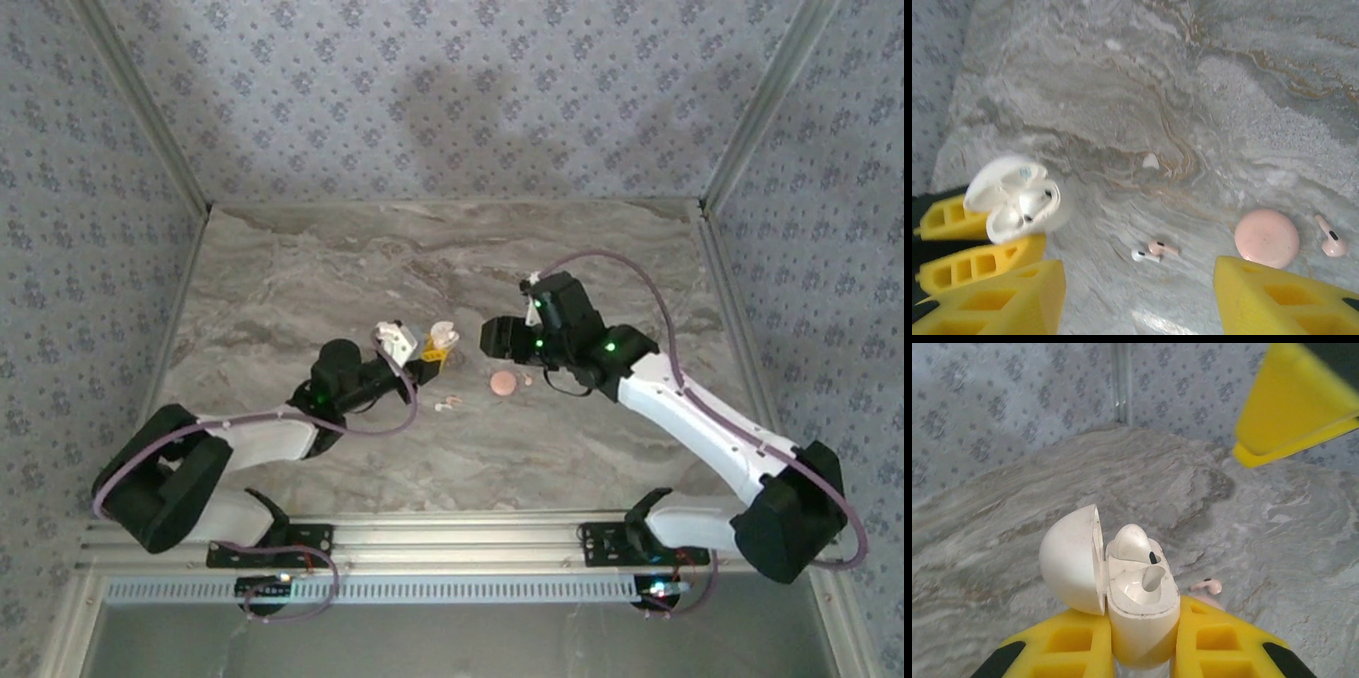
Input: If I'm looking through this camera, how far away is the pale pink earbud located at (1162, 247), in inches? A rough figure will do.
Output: 11
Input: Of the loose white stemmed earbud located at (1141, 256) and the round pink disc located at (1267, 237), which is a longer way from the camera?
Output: loose white stemmed earbud
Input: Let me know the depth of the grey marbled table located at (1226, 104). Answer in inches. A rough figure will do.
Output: 11
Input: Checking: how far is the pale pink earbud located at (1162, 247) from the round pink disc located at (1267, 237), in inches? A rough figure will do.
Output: 4
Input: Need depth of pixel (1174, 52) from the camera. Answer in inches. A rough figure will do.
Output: 13
